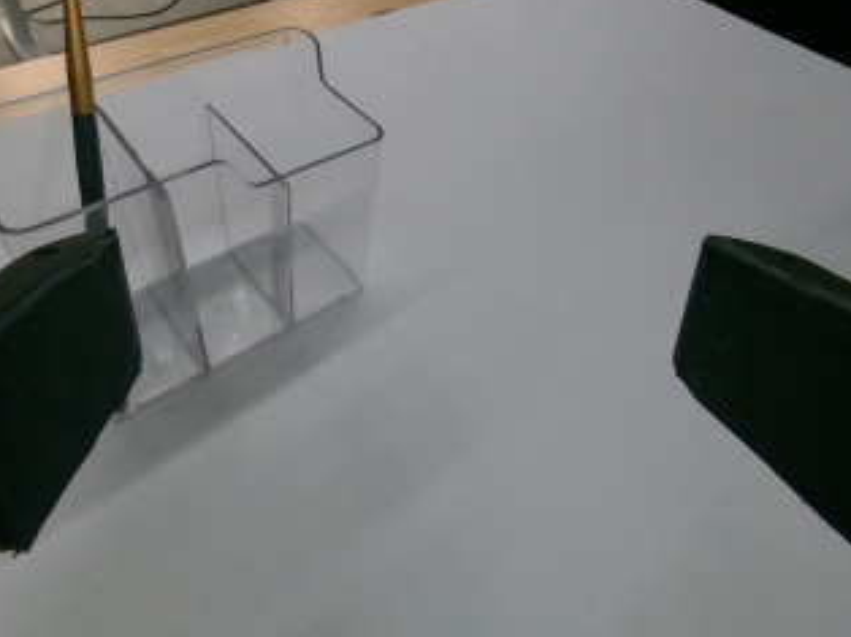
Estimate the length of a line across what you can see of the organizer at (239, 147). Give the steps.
Real span ≈ 11.1 cm
Edges: (132, 72), (270, 337)
Apparent span = sqrt((270 - 132)^2 + (337 - 72)^2) = 299 px
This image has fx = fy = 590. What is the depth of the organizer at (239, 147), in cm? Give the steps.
Depth = focal length * real span / apparent span = 590 * 11.1 / 299 = 21.9 cm
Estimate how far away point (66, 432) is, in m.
0.07
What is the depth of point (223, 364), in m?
0.25
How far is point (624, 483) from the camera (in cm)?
22.8
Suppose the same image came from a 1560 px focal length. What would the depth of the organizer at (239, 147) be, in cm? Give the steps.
Depth = focal length * real span / apparent span = 1560 * 11.1 / 299 = 57.9 cm
